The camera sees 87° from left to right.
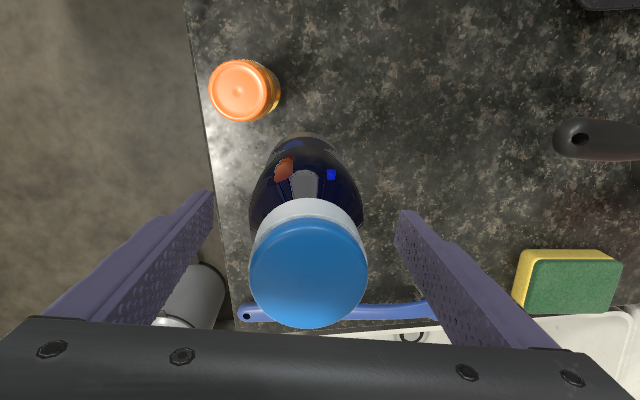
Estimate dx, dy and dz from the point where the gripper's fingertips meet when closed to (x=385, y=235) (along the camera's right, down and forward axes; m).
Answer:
(0.079, 0.027, 0.157)

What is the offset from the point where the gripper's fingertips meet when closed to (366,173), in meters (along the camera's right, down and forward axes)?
(0.055, -0.038, 0.134)

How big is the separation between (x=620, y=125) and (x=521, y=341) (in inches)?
9.59

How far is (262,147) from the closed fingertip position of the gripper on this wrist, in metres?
0.144

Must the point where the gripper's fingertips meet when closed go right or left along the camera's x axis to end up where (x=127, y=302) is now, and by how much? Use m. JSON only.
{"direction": "left", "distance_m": 0.050}

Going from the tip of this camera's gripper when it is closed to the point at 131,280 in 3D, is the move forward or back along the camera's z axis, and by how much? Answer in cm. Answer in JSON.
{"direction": "back", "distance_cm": 10.2}

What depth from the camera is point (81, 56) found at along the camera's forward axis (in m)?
1.101

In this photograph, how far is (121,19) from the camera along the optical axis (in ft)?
3.522

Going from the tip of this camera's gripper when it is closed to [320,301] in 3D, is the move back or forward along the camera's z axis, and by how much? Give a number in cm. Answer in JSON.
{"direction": "back", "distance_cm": 6.8}

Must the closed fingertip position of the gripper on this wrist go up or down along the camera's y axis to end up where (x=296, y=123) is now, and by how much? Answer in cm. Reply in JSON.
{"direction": "up", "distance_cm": 8.5}

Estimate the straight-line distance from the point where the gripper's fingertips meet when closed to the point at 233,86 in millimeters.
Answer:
96

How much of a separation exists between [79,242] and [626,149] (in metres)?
1.579

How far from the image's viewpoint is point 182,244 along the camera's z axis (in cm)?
14.7

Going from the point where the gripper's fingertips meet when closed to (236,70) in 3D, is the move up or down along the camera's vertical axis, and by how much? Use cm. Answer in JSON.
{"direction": "up", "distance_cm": 9.2}

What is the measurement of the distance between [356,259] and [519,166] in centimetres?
29.3

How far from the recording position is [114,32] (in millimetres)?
1084

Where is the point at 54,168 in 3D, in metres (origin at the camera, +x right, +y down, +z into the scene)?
(-0.954, -0.113, 1.209)

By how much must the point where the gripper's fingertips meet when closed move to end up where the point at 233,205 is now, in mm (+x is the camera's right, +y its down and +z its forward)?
(-81, -6, 138)

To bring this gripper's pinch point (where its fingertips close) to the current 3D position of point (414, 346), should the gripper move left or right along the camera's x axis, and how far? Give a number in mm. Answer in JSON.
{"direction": "right", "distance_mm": 30}

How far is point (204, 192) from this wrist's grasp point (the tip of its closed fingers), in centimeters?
6.2
